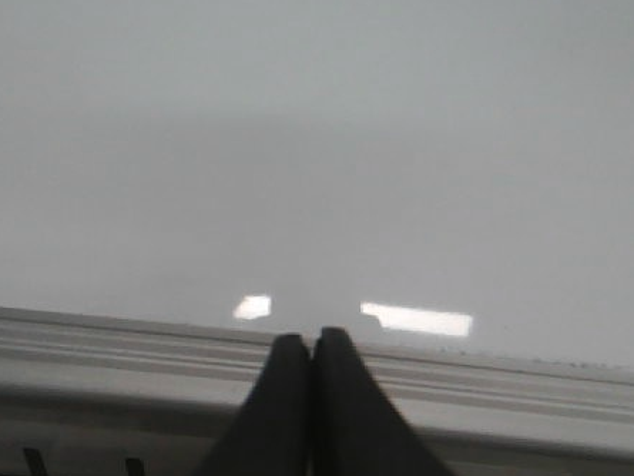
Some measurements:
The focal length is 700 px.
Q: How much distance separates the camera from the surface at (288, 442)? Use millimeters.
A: It's 82 millimeters away.
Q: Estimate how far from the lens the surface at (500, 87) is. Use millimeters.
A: It's roughly 176 millimeters from the lens.
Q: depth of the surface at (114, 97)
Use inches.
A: Depth: 7.0 inches.
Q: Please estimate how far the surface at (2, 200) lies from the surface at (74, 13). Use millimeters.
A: Looks like 51 millimeters.
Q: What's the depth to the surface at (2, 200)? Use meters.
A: That's 0.180 meters.
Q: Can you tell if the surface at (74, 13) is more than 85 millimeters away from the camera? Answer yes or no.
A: yes
